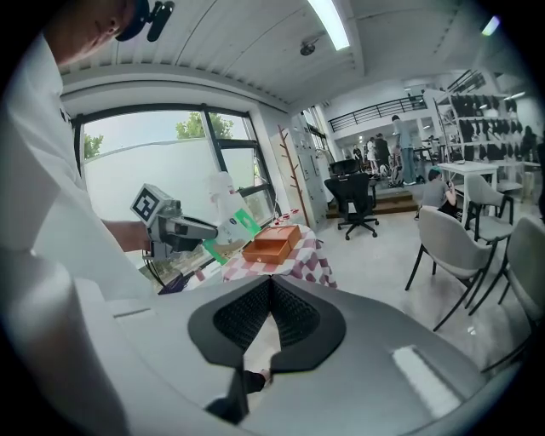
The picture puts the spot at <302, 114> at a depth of 347 centimeters.
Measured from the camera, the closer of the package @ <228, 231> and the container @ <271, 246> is the package.
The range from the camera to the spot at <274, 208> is 241 centimeters.
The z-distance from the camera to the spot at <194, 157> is 144 centimeters.
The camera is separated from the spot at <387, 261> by 102 centimeters.
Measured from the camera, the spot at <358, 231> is 176 centimeters away.
